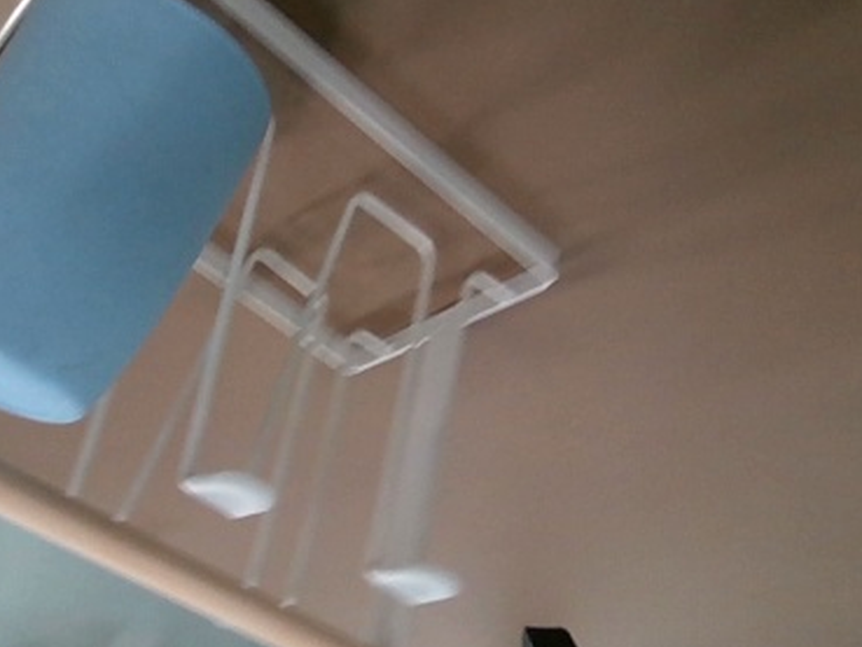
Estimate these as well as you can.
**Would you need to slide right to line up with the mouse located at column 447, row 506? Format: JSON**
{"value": null}

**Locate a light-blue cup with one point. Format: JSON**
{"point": [75, 206]}

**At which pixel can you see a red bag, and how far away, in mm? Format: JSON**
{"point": null, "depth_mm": null}

